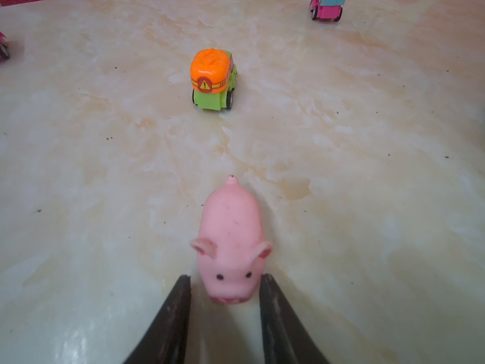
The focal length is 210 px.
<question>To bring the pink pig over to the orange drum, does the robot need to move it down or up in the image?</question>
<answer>Up</answer>
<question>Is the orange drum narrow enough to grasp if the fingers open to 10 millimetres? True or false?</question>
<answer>False</answer>
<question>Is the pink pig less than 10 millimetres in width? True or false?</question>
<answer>False</answer>
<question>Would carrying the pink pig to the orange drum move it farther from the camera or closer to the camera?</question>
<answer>Farther</answer>
